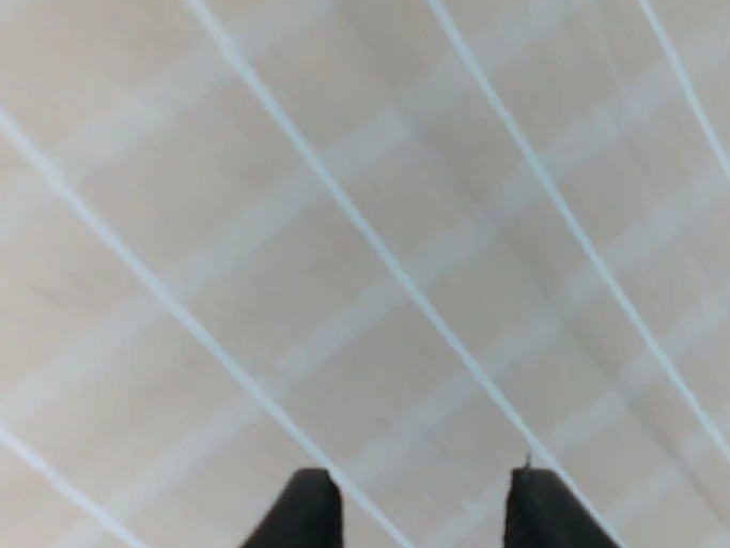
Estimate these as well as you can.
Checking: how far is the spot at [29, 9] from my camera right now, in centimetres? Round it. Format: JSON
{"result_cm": 21}
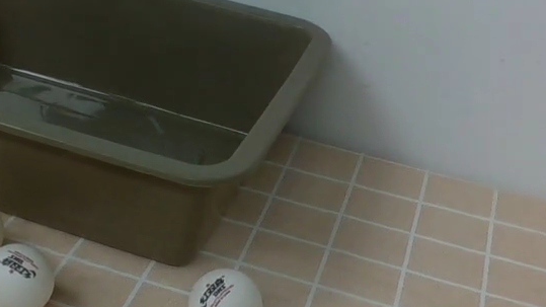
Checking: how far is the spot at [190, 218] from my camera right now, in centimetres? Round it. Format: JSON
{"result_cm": 51}
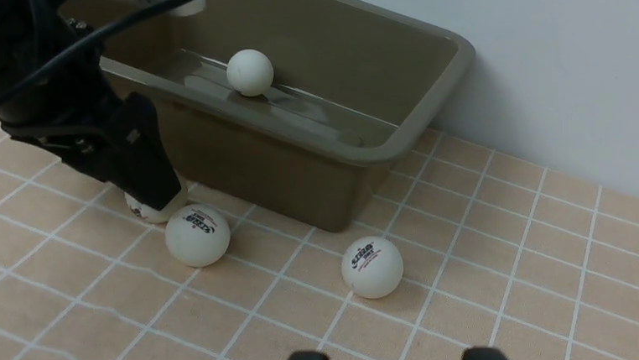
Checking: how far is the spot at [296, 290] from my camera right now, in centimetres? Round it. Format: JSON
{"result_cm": 49}
